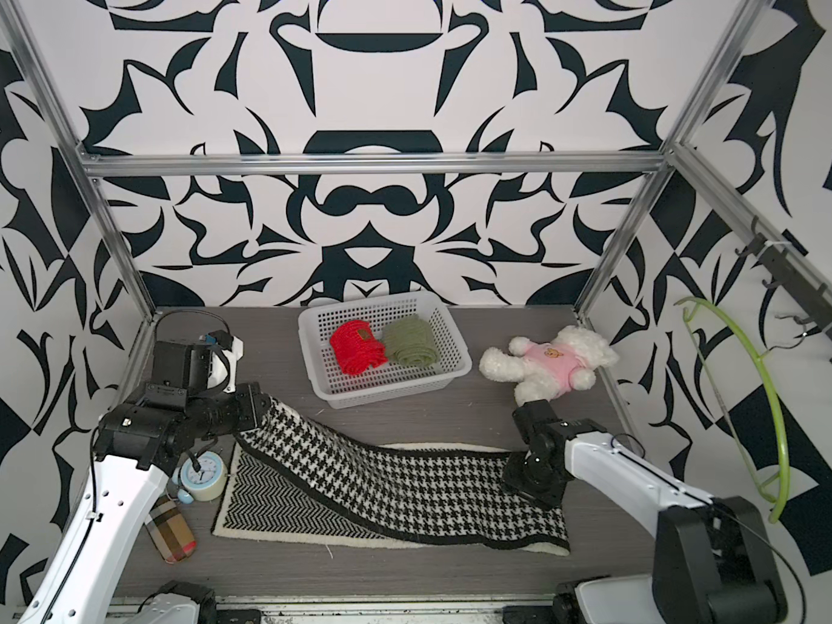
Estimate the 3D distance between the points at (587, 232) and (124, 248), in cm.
110.7
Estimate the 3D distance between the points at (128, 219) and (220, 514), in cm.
68.6
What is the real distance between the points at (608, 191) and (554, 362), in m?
0.391
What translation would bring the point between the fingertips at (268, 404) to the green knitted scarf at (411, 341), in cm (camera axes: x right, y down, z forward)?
27.1, -11.1, 33.1
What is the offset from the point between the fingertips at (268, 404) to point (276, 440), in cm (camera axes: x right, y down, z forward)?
0.9, 6.0, 2.4
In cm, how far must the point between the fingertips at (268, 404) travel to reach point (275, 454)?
9.2
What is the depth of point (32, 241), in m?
0.817
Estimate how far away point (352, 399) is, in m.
0.977
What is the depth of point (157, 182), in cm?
98.4
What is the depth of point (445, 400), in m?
1.040
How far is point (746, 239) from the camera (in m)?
0.737
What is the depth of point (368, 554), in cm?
83.7
